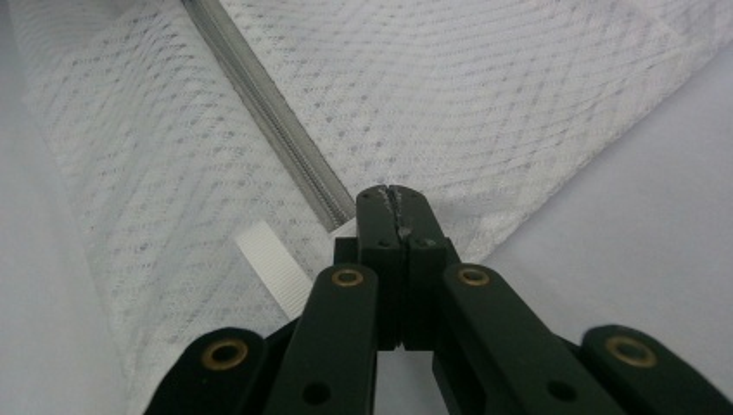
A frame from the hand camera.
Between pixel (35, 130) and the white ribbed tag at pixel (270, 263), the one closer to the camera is the white ribbed tag at pixel (270, 263).
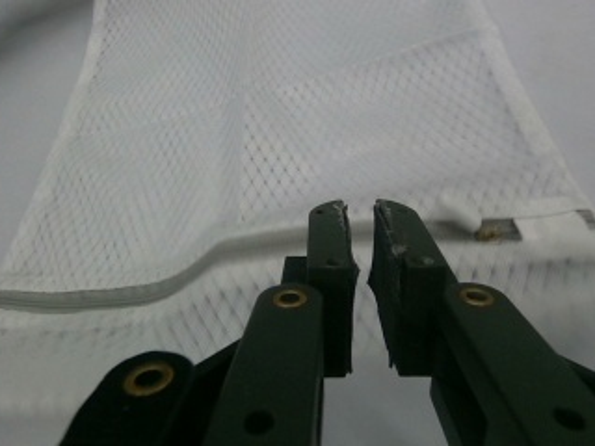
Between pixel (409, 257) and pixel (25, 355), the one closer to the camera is pixel (409, 257).
